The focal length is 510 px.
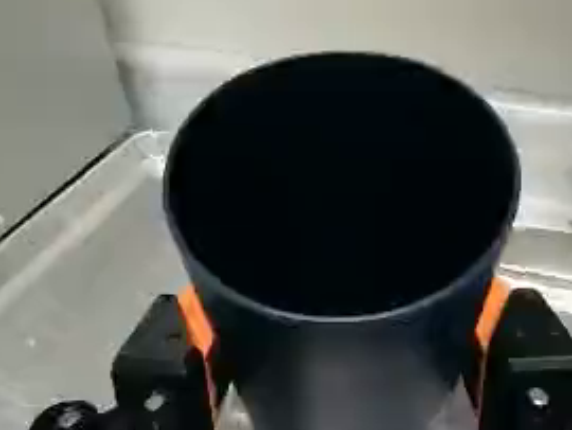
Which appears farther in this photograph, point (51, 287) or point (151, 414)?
point (51, 287)

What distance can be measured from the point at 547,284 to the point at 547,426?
0.990 ft

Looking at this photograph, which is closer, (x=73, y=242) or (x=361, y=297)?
(x=361, y=297)

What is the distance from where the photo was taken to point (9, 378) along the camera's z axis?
0.361 m

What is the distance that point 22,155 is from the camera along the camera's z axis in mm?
430

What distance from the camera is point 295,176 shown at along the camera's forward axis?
16.2cm

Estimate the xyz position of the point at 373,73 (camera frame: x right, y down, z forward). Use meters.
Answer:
(0.025, -0.041, 0.140)

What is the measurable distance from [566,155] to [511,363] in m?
0.371

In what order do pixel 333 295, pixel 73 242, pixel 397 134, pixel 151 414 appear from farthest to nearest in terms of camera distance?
pixel 73 242, pixel 333 295, pixel 397 134, pixel 151 414

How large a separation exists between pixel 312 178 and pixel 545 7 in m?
0.334

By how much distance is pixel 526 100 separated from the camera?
42.0 cm

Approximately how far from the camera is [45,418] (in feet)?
0.423

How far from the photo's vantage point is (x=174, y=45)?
54.2 centimetres

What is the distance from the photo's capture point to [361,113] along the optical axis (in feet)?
0.491

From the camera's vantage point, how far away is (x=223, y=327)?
111 millimetres

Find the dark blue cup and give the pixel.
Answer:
(354, 424)

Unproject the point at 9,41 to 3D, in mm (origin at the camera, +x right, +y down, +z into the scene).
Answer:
(-206, -131, 395)

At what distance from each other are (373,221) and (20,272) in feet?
1.157
